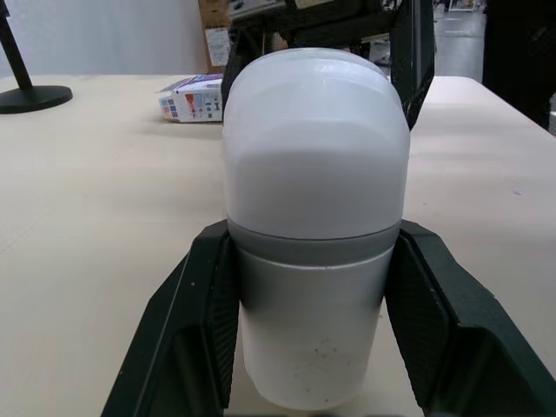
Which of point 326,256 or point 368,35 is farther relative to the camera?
point 368,35

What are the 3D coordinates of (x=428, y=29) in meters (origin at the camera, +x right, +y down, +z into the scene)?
(0.052, -0.063, 0.118)

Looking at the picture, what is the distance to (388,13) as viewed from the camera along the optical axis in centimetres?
13.2

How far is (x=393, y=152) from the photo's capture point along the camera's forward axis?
0.07m

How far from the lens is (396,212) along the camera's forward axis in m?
0.07

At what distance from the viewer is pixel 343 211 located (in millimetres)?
68

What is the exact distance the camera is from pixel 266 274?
0.248 ft

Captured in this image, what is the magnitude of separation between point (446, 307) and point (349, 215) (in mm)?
25

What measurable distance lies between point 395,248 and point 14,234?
239 millimetres

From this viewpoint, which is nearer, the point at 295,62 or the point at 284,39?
the point at 295,62

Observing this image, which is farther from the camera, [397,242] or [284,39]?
[284,39]

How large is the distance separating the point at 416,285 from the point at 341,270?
1.6cm

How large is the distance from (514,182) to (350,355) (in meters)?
0.22

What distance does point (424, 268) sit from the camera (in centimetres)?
7.0

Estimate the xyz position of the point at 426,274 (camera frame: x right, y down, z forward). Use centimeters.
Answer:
(3.0, 1.4, 6.8)

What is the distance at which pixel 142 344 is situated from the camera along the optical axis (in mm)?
60

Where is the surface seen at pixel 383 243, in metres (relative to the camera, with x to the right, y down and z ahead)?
(0.023, 0.008, 0.075)

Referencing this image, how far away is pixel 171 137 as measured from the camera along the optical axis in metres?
0.35

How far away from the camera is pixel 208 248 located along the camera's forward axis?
7.6cm

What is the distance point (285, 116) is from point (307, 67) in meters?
0.01

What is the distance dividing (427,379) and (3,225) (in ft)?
0.88
